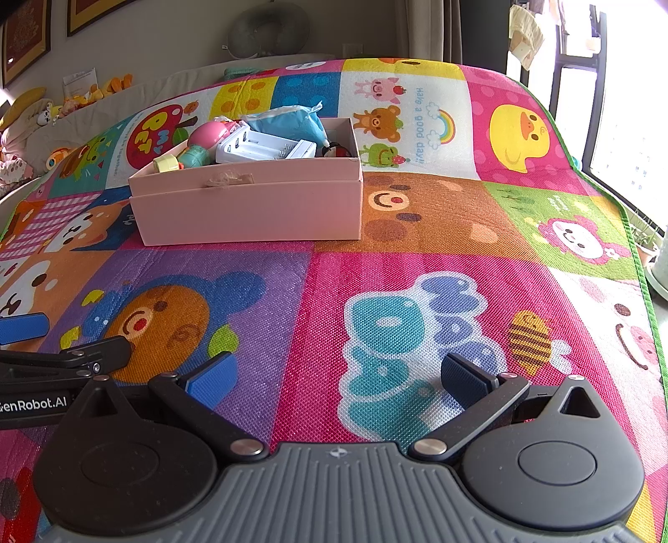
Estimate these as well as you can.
The z-distance from the camera to the point at 454,473 is 4.8 cm.
The camera is separated from the point at 590,208 by 32.7 cm.
In camera coordinates, the point at 379,251 has a depth of 23.3 cm.
The nearer to the camera, of the point at 259,401 and the point at 575,140, is the point at 259,401.
Relative to the camera, the point at 170,47 sits at a depth of 92.0 cm.
The camera is separated from the point at 258,181 by 21.5 cm.
The distance separating the point at 258,181 and the point at 575,140 is roughly 300.4 cm.
